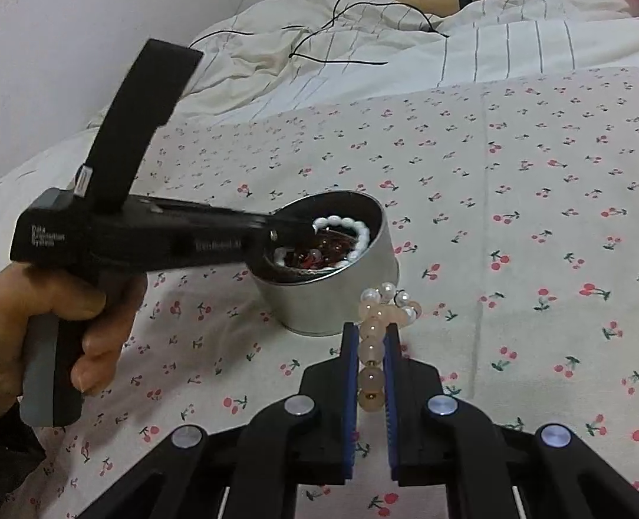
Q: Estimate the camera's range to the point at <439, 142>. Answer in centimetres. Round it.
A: 35 centimetres
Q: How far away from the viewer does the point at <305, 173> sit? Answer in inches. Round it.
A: 16 inches
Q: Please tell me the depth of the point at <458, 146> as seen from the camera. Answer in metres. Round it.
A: 0.33 metres
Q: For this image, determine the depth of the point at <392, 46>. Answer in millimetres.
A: 669 millimetres
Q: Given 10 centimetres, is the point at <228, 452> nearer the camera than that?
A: Yes
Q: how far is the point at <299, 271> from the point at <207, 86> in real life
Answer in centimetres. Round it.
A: 71 centimetres
